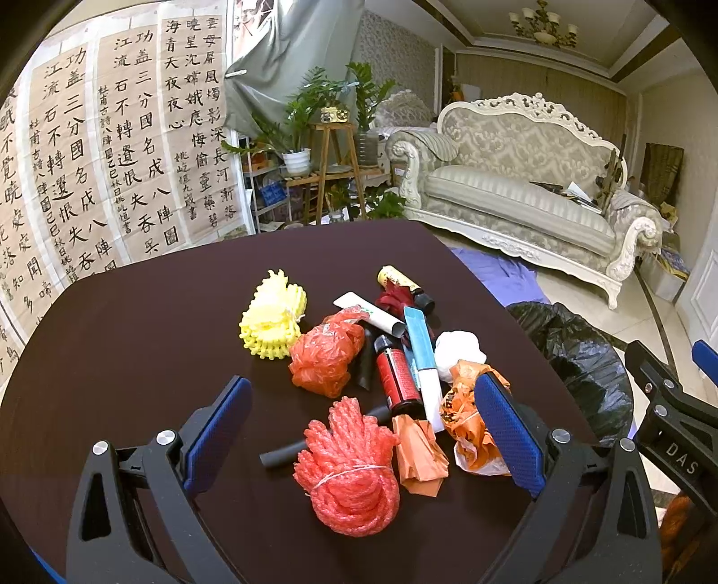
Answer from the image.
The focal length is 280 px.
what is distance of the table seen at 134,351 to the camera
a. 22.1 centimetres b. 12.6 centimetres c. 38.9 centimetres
a
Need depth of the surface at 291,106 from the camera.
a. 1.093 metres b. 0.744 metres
a
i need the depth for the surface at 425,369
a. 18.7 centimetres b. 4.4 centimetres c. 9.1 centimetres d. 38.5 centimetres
a
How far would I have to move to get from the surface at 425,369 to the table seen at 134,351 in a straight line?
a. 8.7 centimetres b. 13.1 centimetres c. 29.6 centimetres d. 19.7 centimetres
c
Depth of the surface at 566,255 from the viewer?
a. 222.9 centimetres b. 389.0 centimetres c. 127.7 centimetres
c
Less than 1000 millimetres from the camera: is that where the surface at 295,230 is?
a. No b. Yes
b
